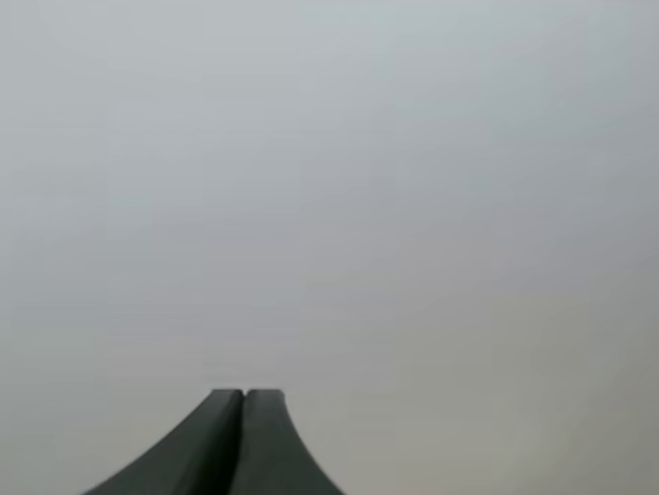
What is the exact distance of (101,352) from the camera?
52.1 cm

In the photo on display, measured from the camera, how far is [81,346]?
52.2cm

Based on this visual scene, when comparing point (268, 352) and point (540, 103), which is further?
point (268, 352)

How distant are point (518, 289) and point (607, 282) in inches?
2.74

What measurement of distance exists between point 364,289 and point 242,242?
11.0 cm

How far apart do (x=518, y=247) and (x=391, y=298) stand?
0.110 meters

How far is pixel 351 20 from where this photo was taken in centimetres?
46.0

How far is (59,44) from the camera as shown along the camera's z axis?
1.552 feet

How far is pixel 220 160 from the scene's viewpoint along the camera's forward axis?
0.483 m

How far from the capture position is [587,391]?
489 mm

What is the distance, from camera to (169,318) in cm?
51.0

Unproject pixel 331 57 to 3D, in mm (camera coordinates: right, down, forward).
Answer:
(1, -149, 465)

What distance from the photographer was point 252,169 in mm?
483

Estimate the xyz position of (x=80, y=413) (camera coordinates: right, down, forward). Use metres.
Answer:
(-0.234, 0.156, 0.535)

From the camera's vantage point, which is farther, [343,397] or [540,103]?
[343,397]

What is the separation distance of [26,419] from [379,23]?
47.8cm

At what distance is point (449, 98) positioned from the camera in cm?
46.4

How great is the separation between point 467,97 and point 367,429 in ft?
0.957

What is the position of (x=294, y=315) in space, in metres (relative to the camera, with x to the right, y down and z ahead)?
(-0.031, 0.058, 0.500)

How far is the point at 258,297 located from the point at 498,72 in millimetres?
264
